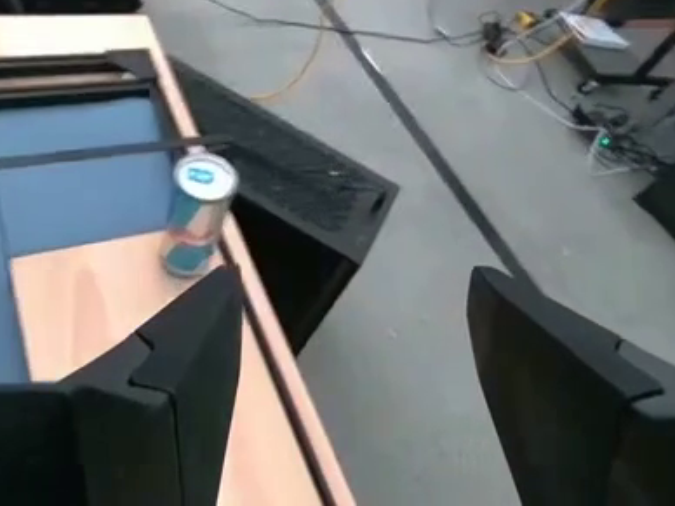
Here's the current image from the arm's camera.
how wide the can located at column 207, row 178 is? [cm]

4.5

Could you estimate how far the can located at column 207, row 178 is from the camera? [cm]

48.5

